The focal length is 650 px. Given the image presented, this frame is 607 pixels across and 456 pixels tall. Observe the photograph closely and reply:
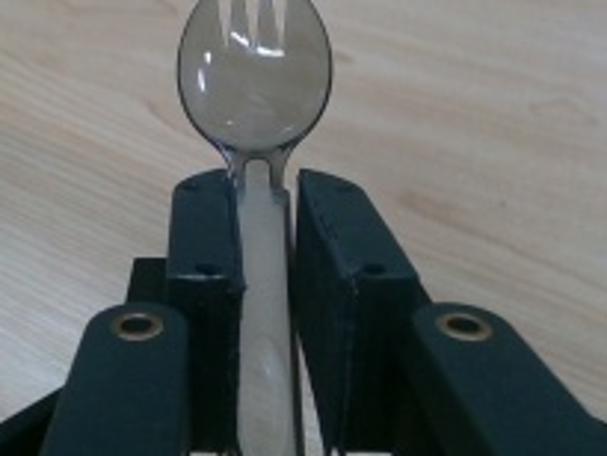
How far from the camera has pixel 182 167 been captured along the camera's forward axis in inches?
8.04

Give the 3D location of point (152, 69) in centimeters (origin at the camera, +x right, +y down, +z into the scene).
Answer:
(-5.6, -5.8, 22.9)

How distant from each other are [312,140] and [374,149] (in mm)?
20

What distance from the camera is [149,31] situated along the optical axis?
24.1cm

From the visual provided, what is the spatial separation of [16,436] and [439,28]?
0.748 ft

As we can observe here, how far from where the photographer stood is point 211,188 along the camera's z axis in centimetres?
9.9

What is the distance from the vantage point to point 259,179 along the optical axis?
10.9 cm

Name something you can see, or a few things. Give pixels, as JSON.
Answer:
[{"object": "clear plastic spork", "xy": [256, 87]}]

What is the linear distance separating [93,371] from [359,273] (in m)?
0.032

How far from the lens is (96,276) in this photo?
0.590ft

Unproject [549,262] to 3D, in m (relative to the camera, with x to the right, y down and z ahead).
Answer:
(0.068, 0.009, 0.195)

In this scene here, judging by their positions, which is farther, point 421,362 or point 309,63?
point 309,63

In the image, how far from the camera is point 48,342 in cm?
16.8

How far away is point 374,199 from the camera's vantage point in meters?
0.203

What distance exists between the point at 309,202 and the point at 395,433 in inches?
1.30

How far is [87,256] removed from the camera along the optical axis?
18.3cm

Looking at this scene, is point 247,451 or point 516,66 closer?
point 247,451

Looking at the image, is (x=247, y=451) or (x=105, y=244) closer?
(x=247, y=451)
